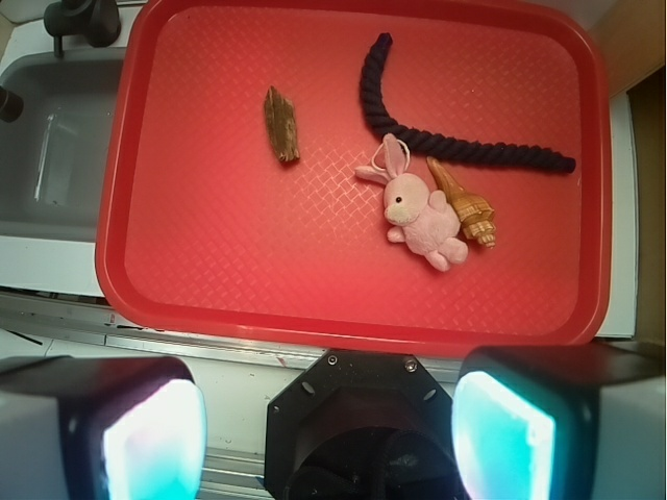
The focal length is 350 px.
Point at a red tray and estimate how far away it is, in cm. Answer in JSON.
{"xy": [345, 303], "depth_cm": 28.1}
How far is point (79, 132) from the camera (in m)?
0.31
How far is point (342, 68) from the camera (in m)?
0.29
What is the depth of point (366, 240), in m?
0.28
